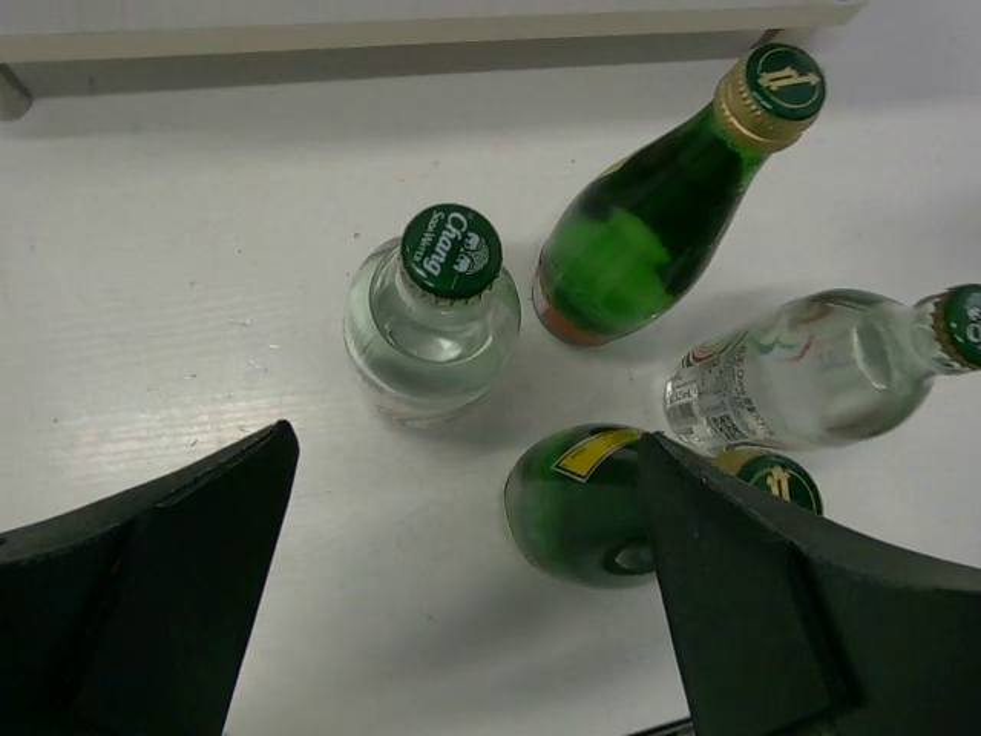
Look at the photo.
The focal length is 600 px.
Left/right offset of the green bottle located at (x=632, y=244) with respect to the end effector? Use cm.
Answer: For the fingers to line up with the green bottle located at (x=632, y=244), the hand should shift 6.0 centimeters right.
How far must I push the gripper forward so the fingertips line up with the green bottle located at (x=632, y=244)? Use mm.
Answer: Ignoring sideways offset, the green bottle located at (x=632, y=244) is ahead of the fingertips along the tool axis by 104 millimeters.
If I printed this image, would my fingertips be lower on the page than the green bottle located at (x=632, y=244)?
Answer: Yes.
